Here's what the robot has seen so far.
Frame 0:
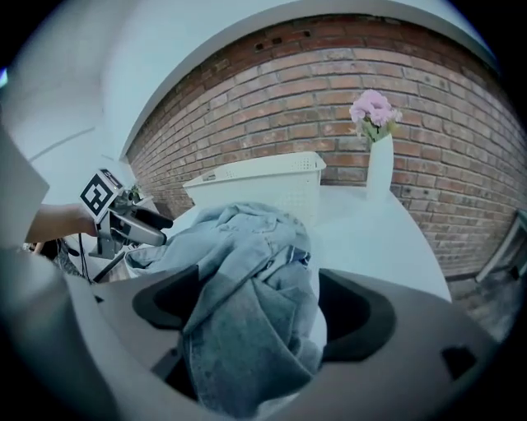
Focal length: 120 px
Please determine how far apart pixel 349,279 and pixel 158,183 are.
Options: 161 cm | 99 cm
161 cm
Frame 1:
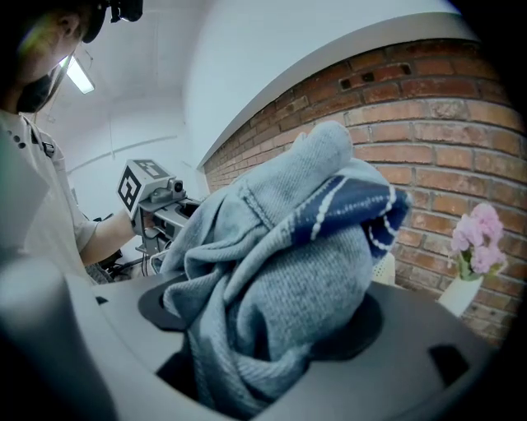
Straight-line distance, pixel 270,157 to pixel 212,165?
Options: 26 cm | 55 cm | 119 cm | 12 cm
119 cm
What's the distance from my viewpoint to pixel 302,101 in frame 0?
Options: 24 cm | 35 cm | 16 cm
35 cm
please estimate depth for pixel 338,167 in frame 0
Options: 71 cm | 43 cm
43 cm
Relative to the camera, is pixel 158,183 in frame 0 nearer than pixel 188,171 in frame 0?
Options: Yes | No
No
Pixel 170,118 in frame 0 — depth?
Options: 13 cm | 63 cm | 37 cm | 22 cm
63 cm
